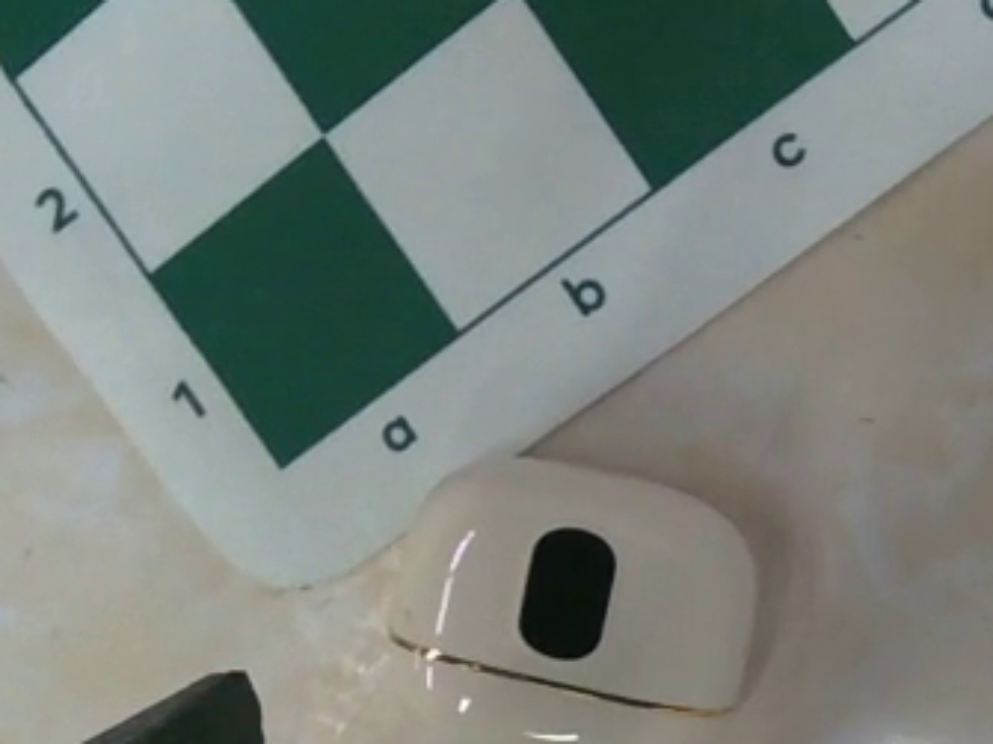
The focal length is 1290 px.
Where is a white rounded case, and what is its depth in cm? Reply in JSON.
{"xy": [576, 615], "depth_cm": 18.4}
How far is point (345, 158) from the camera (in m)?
0.199
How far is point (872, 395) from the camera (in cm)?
19.9
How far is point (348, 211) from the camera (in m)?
0.201
